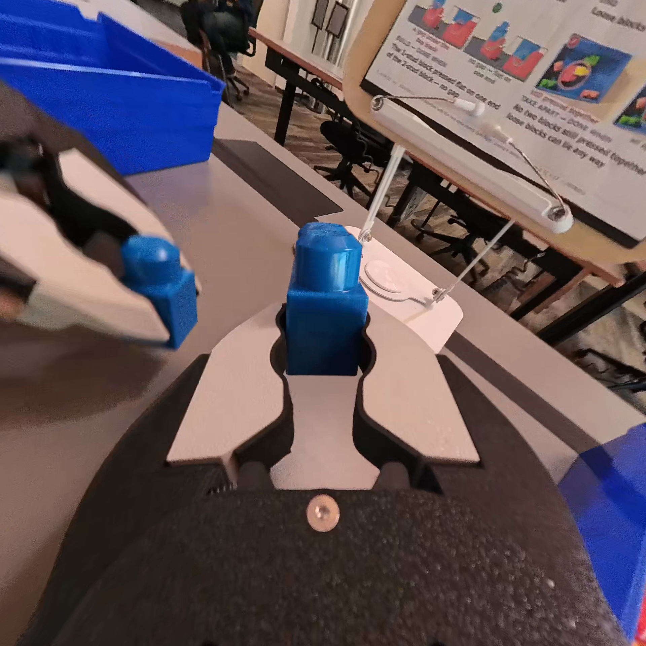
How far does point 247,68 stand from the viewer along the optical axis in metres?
4.63

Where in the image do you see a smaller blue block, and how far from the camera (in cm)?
(160, 283), 14.2 cm

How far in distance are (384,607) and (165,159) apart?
459mm

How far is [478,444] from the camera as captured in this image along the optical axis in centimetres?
6.5

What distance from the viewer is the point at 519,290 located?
2459mm

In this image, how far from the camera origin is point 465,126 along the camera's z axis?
0.798 ft

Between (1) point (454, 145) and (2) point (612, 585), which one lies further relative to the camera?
(1) point (454, 145)

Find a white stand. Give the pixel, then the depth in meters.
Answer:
(412, 290), 0.377 meters

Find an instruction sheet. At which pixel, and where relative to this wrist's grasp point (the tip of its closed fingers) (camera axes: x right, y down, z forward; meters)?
(524, 70), offset (0.163, -0.197, 0.076)

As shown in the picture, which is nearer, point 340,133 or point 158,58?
point 158,58

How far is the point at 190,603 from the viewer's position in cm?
4.0

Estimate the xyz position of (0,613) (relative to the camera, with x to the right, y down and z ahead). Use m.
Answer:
(-0.130, 0.117, 0.109)

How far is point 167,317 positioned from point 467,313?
0.40 m

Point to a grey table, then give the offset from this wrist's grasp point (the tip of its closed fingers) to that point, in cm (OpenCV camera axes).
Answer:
[227, 209], offset (-12.7, -14.1, 21.4)

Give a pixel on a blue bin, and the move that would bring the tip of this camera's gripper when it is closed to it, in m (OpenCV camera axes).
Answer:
(115,105), offset (-0.201, -0.203, 0.119)

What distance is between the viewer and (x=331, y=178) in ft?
7.35

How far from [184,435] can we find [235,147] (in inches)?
22.36

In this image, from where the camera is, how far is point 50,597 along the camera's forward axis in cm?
4.3

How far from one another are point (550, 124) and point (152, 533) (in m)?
0.33

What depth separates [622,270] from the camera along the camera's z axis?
4.265 ft

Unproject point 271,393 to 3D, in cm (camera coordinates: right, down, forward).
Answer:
(-1.5, 2.0, 7.9)

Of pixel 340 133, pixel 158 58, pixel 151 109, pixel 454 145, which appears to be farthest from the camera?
pixel 340 133
